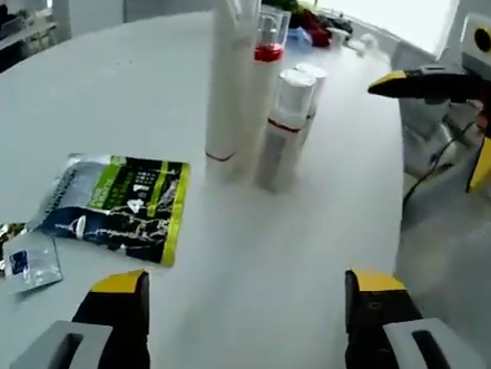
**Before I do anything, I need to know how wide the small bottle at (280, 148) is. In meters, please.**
Approximately 0.028m.

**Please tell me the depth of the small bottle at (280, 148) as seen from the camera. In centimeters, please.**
Approximately 20.1cm.

